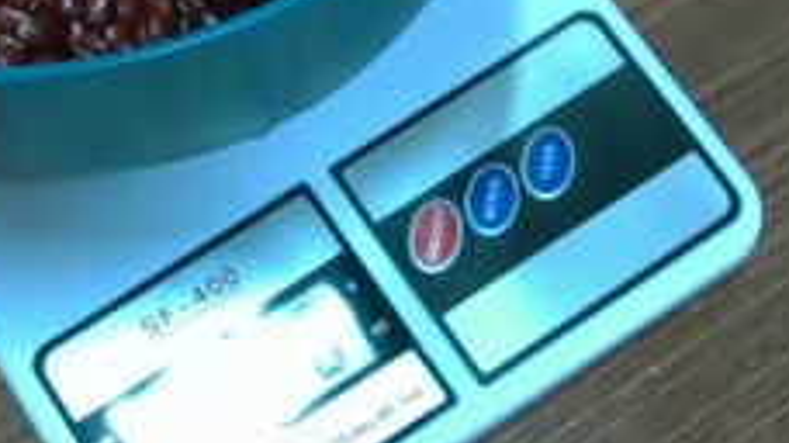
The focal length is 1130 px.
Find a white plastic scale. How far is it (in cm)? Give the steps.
Pixel: (271, 313)
Endpoints: (7, 380), (611, 1)
Span in the image = √((611 − 7)² + (380 − 1)²) = 713 px
Actual span ≈ 15.2 cm
Depth = focal length × actual span ÷ span in the image = 1130 × 15.2 ÷ 713 = 24.1 cm
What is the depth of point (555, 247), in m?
0.231
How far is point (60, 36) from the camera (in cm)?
21.4
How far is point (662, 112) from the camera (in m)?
0.236
